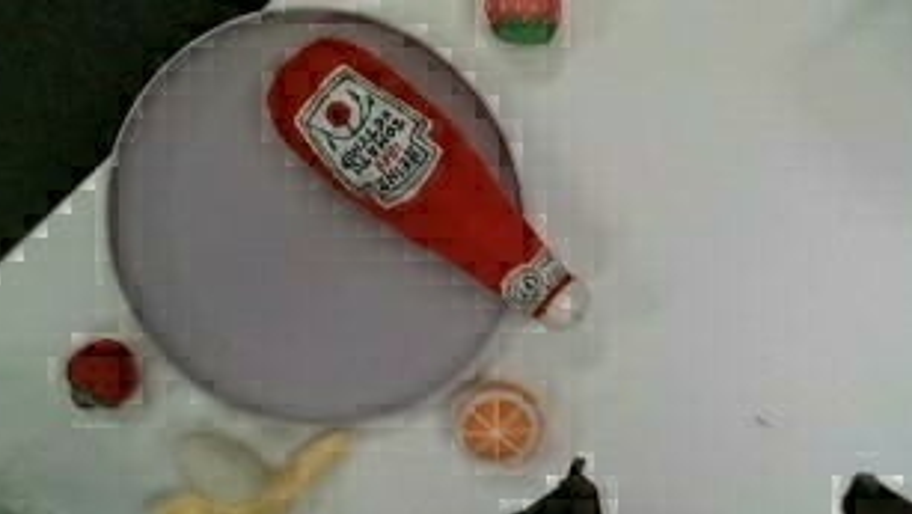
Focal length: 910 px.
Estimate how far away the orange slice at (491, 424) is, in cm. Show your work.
Real span ≈ 5.0 cm
Edges: (458, 424), (542, 424)
Span in pixels = 542 - 458 = 84 px
Depth = focal length · real span / span in pixels = 910 · 5.0 / 84 = 54.2 cm
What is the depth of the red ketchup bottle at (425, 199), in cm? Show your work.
Real span ≈ 5.9 cm
Edges: (399, 229), (470, 149)
Span in pixels = √((470 - 399)² + (229 - 149)²) = 107 px
Depth = focal length · real span / span in pixels = 910 · 5.9 / 107 = 50.2 cm
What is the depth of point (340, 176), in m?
0.50
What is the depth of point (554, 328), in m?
0.54
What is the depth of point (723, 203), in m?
0.56
